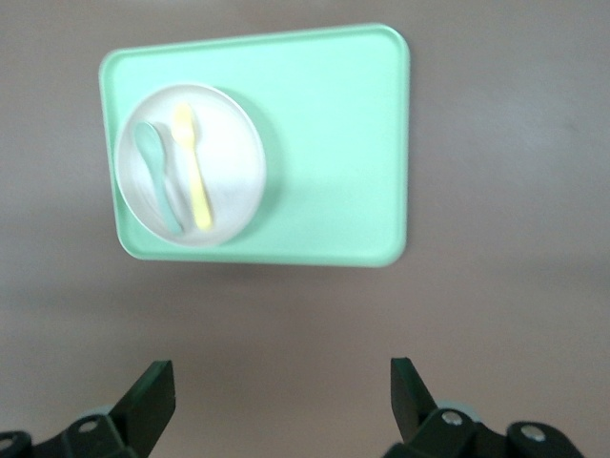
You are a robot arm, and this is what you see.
the grey-green spoon approach depth from the jaw tips ... 29.5 centimetres
EE-frame delta to the plate at (230,152) ... 7.9 centimetres left, 12.1 centimetres up, 29.7 centimetres forward
gripper tip distance to the tray at (322,94) ... 33.0 centimetres
the grey-green spoon L-R distance from jaws ... 17.8 centimetres left
